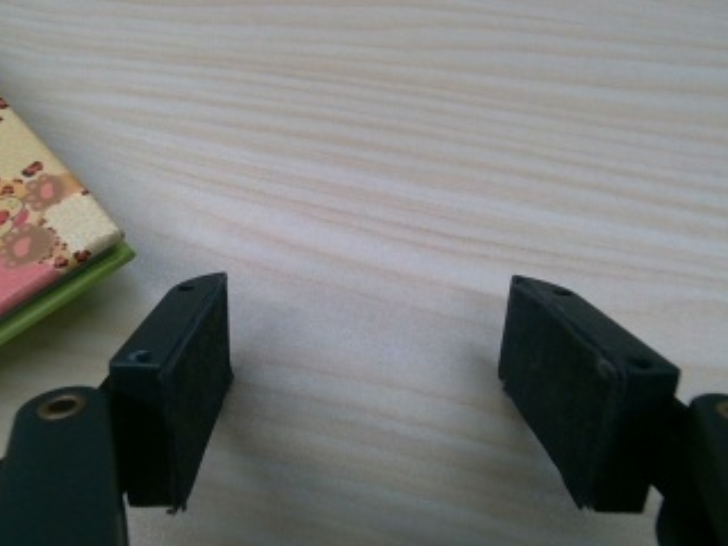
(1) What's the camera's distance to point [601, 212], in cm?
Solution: Around 13.6 centimeters.
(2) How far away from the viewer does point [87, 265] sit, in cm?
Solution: Around 8.7 centimeters.
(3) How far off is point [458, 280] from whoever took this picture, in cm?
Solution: Around 12.2 centimeters.
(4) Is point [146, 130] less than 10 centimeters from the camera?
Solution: No.
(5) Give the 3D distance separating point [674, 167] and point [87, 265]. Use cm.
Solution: Around 15.3 centimeters.
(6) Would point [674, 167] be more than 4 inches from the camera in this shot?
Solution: Yes.
